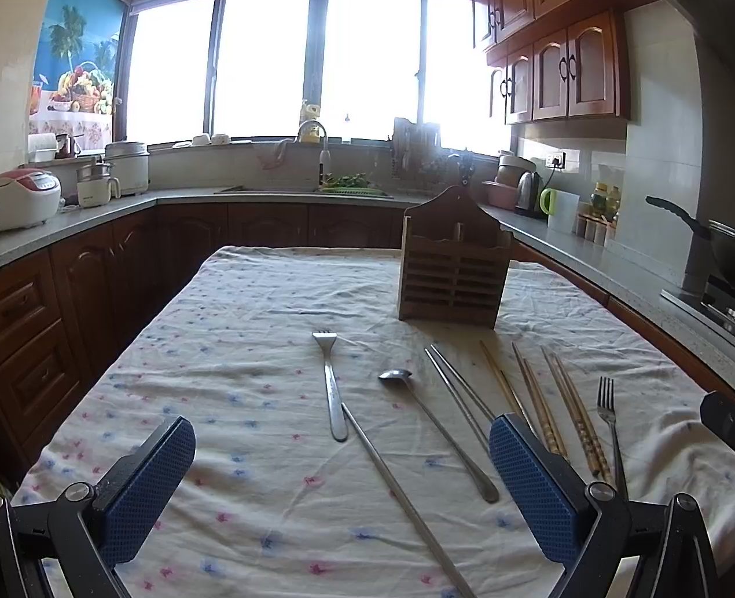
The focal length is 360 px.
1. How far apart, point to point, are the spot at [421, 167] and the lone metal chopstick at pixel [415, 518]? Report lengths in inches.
69.4
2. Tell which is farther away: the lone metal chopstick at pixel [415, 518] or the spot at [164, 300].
spot at [164, 300]
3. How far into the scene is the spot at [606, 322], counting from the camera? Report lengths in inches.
21.0
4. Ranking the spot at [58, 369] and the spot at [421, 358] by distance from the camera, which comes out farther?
spot at [58, 369]
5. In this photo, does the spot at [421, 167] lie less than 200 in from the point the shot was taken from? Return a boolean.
True
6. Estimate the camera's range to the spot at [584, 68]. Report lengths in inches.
36.9
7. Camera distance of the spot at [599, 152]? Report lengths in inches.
50.0
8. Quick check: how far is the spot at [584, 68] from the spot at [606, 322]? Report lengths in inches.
41.6
